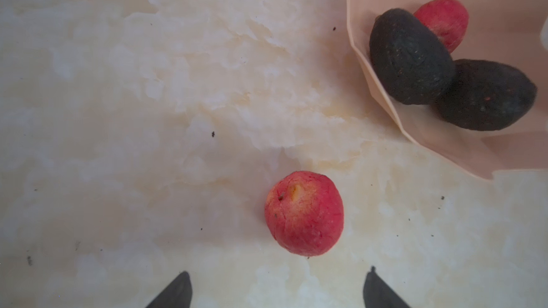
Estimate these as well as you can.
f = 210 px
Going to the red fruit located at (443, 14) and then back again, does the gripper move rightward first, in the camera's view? yes
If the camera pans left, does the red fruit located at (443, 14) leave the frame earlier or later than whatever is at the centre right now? earlier
